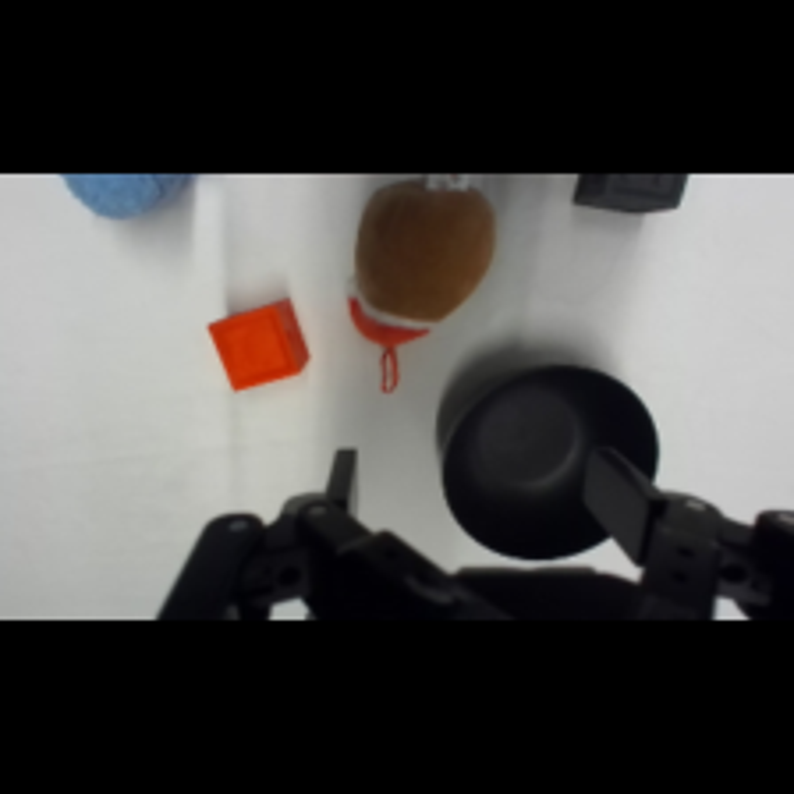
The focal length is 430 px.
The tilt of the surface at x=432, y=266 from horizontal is 17°.
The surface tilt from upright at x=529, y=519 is 26°.
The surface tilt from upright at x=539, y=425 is 90°.
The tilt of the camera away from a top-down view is 17°.
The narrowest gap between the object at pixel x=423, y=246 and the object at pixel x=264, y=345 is 4.2 centimetres.
